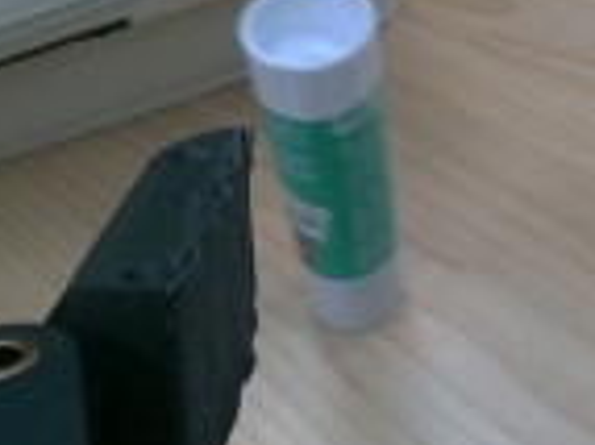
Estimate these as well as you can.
Prompt: Which one's nearer, the spot at pixel (559, 2) or the spot at pixel (355, 351)?
Response: Comparing the spot at pixel (559, 2) and the spot at pixel (355, 351), the smaller distance from the camera belongs to the spot at pixel (355, 351).

Prompt: Relative to the camera, is the spot at pixel (472, 164) nearer than the spot at pixel (547, 442)?
Response: no

Prompt: So how far away from us is the spot at pixel (480, 368) in this picture?
Response: From where the picture was taken, the spot at pixel (480, 368) is about 22.5 cm away.

